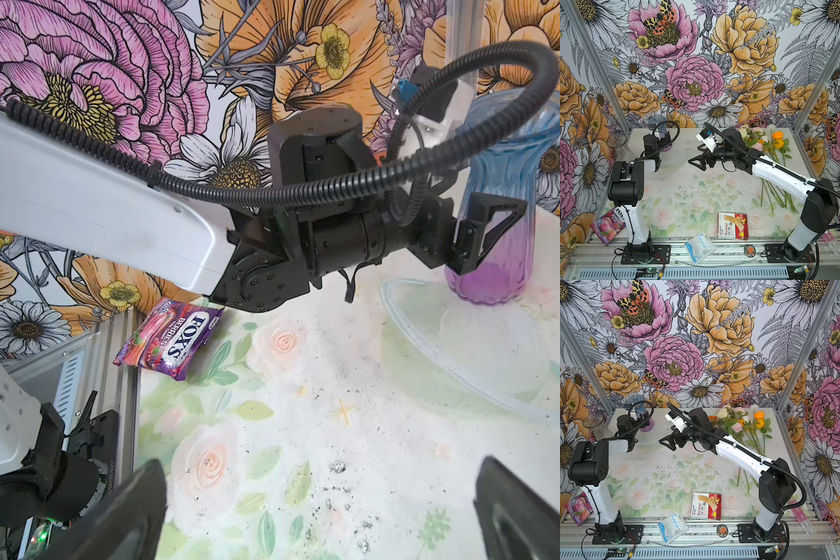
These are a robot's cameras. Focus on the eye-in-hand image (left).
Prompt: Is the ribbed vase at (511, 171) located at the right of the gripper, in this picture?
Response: yes

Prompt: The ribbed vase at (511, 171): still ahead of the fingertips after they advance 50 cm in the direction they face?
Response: no

